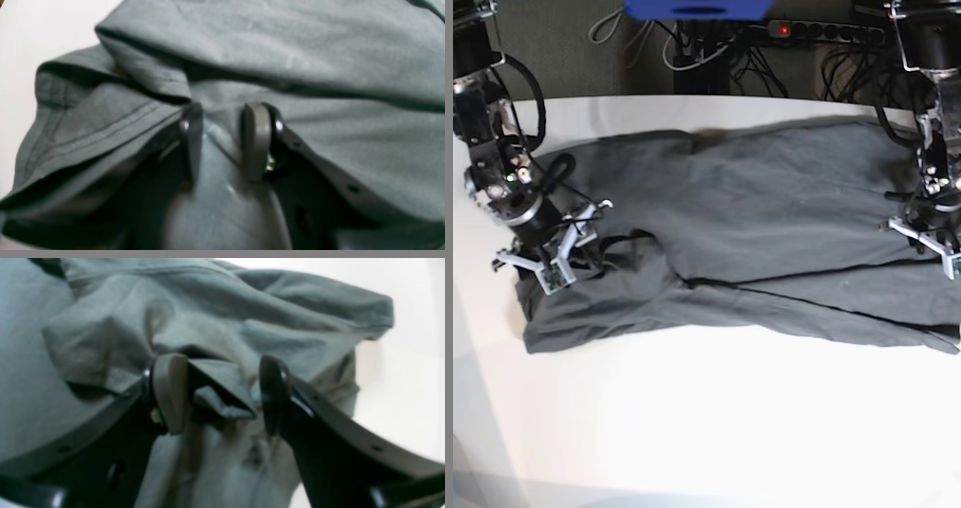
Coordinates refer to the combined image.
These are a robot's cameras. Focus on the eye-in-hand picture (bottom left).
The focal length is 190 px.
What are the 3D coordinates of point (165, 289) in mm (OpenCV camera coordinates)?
(-41, -67, 136)

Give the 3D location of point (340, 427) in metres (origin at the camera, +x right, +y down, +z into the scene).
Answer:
(0.037, 0.014, 0.061)

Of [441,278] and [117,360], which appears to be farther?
[441,278]

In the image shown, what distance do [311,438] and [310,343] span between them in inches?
3.59

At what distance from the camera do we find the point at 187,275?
0.438ft

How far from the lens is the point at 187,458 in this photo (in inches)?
4.26

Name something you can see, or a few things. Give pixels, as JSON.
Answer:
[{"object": "t-shirt", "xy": [222, 404]}]

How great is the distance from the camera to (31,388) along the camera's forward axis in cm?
10.6

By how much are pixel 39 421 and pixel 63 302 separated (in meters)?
0.076

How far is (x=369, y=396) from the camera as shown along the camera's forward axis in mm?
166

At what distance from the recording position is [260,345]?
13.9cm

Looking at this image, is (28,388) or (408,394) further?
(408,394)

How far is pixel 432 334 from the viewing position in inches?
7.89

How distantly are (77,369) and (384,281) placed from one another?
29.8cm

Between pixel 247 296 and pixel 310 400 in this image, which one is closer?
pixel 310 400

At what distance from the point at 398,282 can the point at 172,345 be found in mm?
264

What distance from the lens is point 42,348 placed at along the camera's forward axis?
0.113m

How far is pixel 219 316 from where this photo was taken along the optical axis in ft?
0.463
